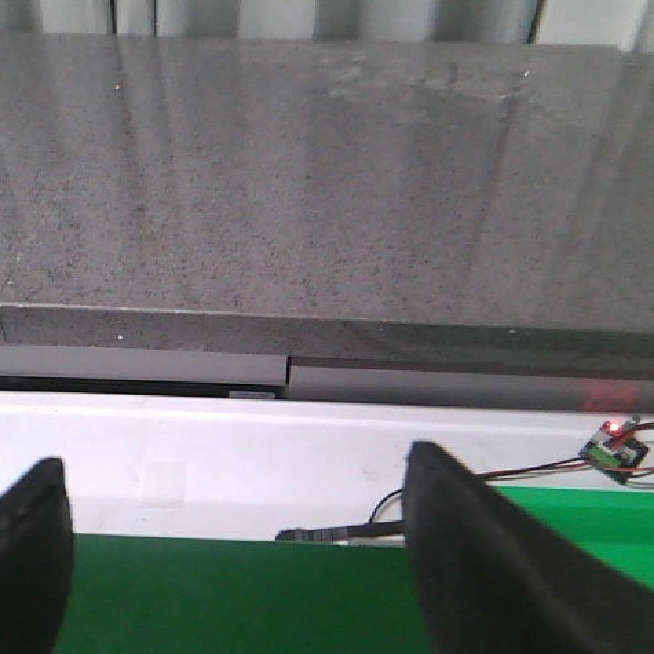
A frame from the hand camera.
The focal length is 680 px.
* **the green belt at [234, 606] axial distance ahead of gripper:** 18.3 cm.
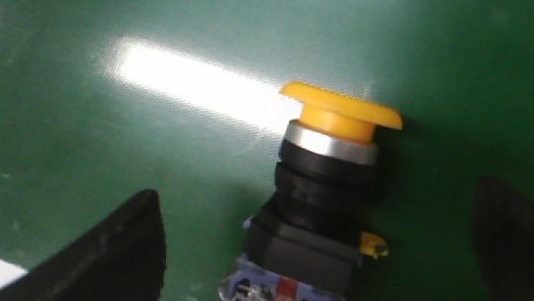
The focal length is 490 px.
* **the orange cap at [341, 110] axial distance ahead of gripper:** 3.3 cm.
